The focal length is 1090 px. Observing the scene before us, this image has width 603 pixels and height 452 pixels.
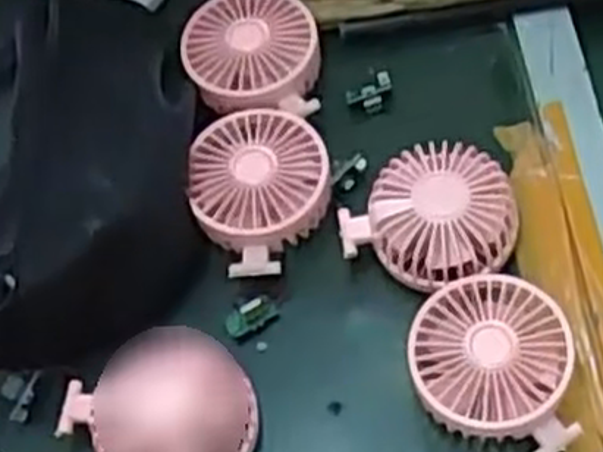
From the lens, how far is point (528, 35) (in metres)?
0.75

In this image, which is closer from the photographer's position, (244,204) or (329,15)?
(244,204)

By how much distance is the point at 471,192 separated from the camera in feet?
2.10

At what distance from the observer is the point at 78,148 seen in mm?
620

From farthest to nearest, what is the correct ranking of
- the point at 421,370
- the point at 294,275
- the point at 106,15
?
the point at 106,15, the point at 294,275, the point at 421,370

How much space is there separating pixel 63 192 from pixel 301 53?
19.1cm

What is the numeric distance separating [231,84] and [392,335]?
0.20 m

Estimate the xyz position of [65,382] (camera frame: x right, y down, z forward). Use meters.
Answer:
(-0.134, 0.089, 0.639)

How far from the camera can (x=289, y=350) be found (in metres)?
0.66

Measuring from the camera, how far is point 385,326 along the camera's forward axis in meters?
0.66

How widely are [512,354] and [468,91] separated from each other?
0.697ft

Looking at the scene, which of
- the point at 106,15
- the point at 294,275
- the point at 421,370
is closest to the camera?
the point at 421,370

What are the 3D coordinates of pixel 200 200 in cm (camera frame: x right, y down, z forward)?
(-6.1, -1.6, 67.0)

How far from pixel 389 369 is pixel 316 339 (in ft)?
0.16

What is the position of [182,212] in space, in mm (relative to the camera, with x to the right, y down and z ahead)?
(-71, -8, 659)

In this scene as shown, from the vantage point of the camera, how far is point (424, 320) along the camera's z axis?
0.61 meters

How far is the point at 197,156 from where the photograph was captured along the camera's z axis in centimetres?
68.0

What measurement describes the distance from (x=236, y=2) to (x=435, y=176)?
0.20 meters

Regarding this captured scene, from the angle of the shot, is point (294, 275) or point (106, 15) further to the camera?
point (106, 15)

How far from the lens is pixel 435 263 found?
2.117 ft

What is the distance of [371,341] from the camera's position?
0.65 meters

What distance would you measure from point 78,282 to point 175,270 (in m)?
0.06

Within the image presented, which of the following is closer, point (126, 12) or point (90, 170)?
point (90, 170)
